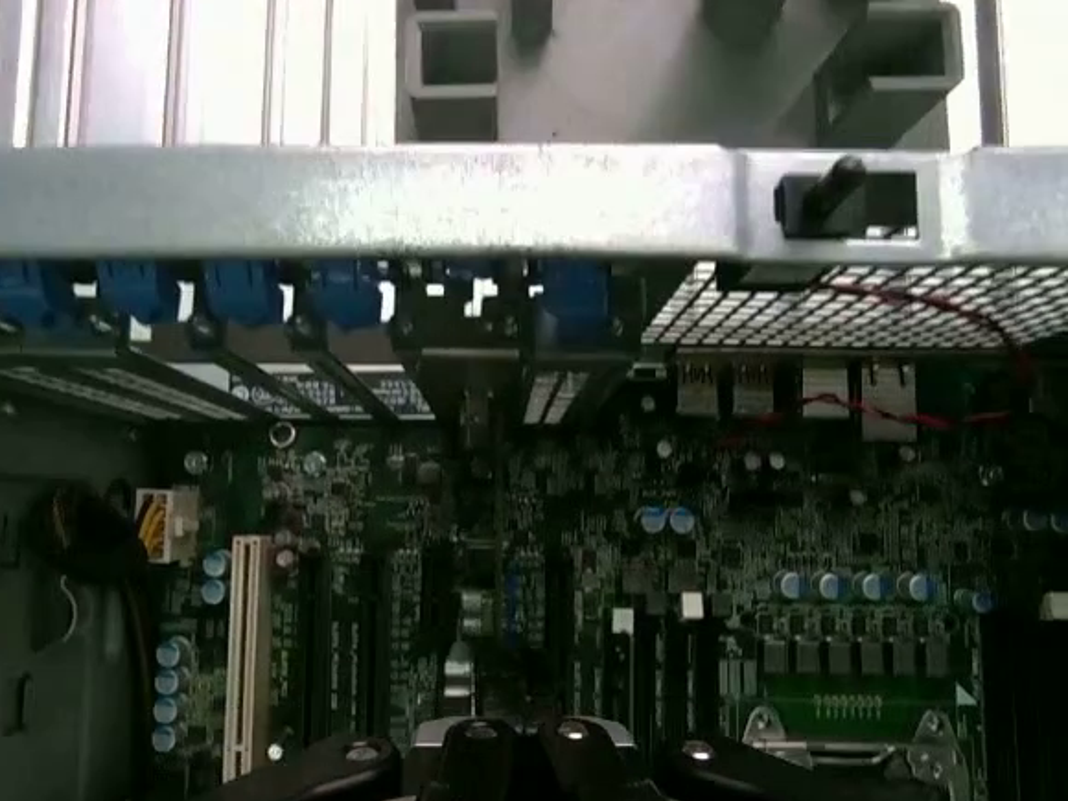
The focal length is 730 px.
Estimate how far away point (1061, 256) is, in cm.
9.8
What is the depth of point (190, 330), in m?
0.143
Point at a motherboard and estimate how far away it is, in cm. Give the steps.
Location: (673, 571)
Endpoints: (168, 576), (990, 614)
Apparent size = sqrt((990 - 168)^2 + (614 - 576)^2) = 823 px
Actual size: about 27.5 cm
Depth = focal length * actual size / apparent size = 730 * 27.5 / 823 = 24.4 cm
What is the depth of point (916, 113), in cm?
24.6
